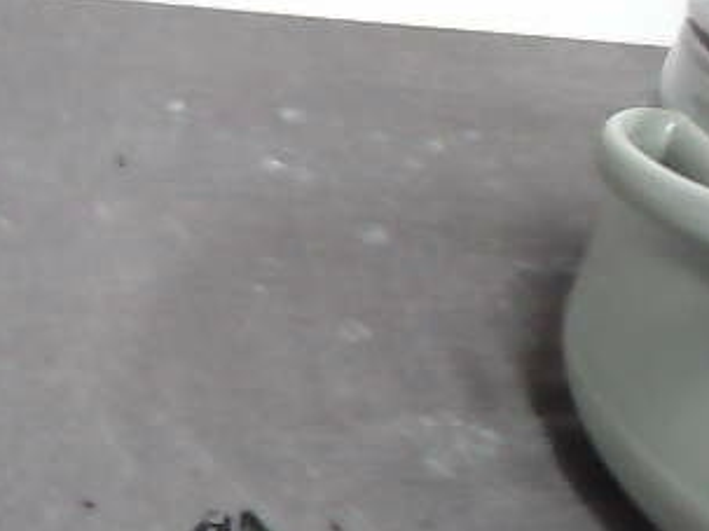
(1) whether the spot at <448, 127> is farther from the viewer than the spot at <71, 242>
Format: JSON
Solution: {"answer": true}
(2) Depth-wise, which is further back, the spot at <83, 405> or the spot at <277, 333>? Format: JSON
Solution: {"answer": "spot at <277, 333>"}
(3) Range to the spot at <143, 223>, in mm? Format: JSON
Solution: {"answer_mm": 460}
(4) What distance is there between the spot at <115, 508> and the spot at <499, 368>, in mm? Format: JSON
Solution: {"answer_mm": 164}
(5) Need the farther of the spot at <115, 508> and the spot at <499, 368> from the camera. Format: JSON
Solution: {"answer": "spot at <499, 368>"}
